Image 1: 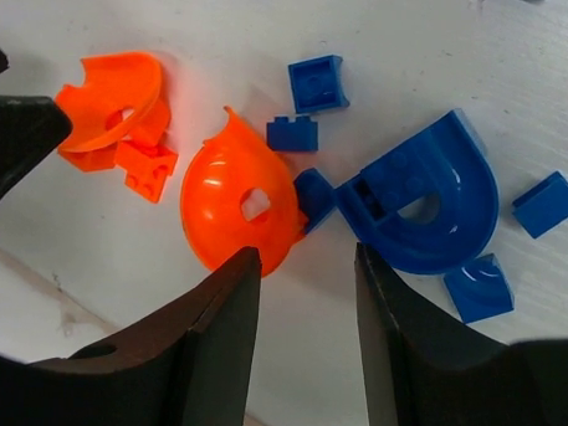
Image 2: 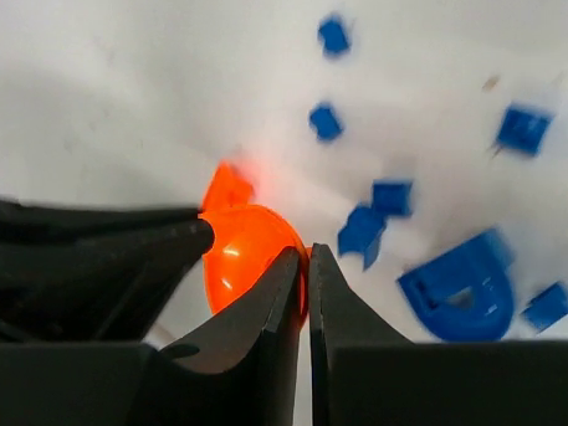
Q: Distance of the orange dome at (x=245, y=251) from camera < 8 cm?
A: No.
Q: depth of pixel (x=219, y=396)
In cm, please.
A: 4.7 cm.
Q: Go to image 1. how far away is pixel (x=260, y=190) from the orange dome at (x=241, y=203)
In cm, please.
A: 0.7 cm.
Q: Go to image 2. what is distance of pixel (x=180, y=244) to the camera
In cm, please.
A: 22.6 cm.
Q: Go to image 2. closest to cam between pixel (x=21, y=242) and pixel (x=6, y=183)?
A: Pixel (x=21, y=242).
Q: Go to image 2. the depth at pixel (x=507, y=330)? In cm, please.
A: 19.1 cm.
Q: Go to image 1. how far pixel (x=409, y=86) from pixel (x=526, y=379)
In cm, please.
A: 12.8 cm.
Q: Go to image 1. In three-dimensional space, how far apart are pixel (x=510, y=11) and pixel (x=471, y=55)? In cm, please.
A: 1.5 cm.
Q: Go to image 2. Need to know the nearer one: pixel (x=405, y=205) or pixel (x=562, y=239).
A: Pixel (x=562, y=239).
